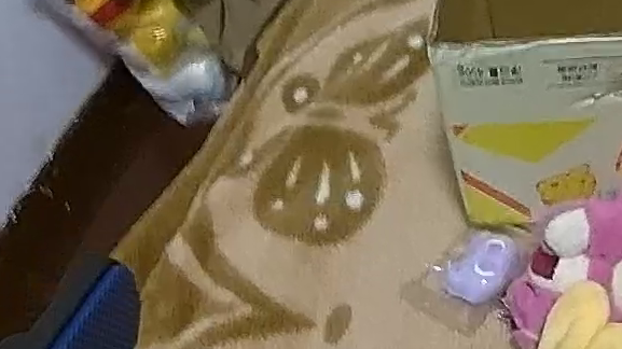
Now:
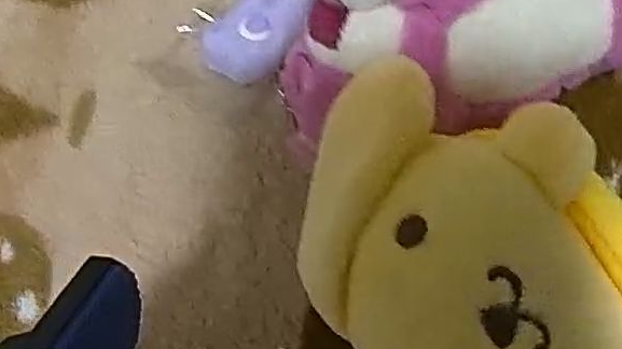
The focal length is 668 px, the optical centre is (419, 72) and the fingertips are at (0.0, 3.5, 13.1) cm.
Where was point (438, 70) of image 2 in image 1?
[609, 290]
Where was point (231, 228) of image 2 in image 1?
out of view
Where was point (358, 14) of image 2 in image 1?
[565, 259]
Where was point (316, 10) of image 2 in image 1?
[536, 257]
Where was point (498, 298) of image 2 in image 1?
out of view
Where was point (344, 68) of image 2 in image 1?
[556, 289]
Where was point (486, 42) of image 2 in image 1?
out of view
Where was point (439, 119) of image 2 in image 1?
[611, 314]
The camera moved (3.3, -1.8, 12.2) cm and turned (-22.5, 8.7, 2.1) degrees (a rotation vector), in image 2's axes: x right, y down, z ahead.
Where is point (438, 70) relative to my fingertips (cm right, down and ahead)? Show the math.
Same point in image 1: (609, 290)
Lens distortion: too large to triangulate
Estimated depth ≈ 15.5 cm
Right of the camera = (x − centre x) × depth ÷ focal length = (438 − 419) × 15.5 ÷ 668 = 0.4 cm
Down from the camera = (y − centre y) × depth ÷ focal length = (70 − 72) × 15.5 ÷ 668 = 0.0 cm
From the fingertips = (right, down, depth) − fingertips = (0.4, 0.0, 15.5) − (0.0, 3.5, 13.1) = (0.4, -3.5, 2.4) cm
Between the fingers? no
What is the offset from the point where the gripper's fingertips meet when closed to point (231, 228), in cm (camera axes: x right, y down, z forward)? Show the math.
Same point in image 1: out of view, so can't triangulate
Estimated depth ≈ 18.6 cm
Right of the camera ≈ -5.5 cm
Down from the camera ≈ 4.6 cm
From the fingertips = (right, down, depth) − fingertips = (-5.5, 4.6, 18.6) − (0.0, 3.5, 13.1) = (-5.5, 1.1, 5.5) cm
Between the fingers? no
